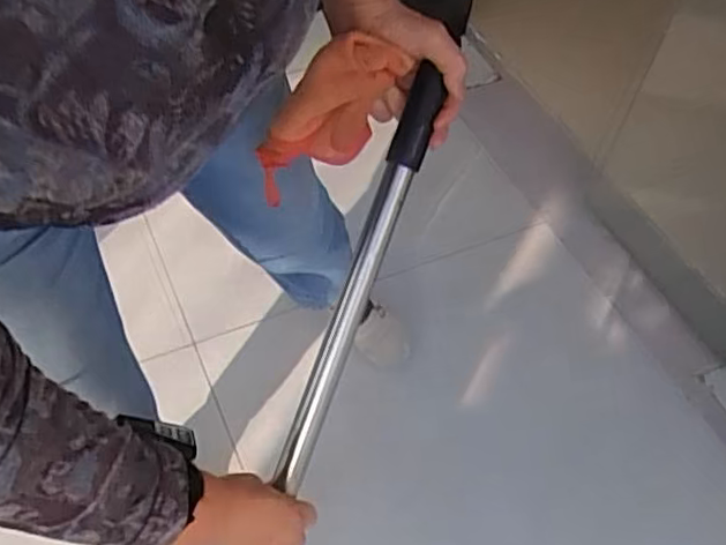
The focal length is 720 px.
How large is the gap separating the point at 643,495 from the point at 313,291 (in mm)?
695

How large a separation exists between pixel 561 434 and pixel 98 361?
945mm

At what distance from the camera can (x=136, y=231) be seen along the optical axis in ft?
4.900

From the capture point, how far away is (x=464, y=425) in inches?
51.96

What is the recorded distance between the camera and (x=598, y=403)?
1.406 m

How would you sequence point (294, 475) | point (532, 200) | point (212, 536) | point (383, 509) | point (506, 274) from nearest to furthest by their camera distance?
point (212, 536) < point (294, 475) < point (383, 509) < point (506, 274) < point (532, 200)

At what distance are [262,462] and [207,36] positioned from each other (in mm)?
1034

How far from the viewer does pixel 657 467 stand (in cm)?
133.0

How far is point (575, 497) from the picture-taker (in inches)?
50.55

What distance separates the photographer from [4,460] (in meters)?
0.383

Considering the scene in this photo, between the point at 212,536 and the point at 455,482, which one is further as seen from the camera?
the point at 455,482

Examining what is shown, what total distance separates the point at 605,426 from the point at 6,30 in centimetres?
134.3

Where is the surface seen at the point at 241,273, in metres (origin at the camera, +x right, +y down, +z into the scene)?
(-0.259, 0.001, 1.534)

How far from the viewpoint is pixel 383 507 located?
3.989 feet

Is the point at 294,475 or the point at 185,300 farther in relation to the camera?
the point at 185,300

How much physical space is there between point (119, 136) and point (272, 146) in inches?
14.44

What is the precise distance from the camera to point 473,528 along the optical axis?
3.986 ft

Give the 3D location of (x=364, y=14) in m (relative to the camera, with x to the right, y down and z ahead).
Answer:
(0.001, -0.205, 0.573)

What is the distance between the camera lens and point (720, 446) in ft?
4.415

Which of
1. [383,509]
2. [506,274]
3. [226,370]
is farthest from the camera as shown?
[506,274]

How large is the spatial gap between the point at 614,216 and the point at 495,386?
1.710 feet

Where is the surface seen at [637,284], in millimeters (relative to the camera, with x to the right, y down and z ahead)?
(585, 26, 1565)

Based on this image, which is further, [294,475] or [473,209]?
[473,209]
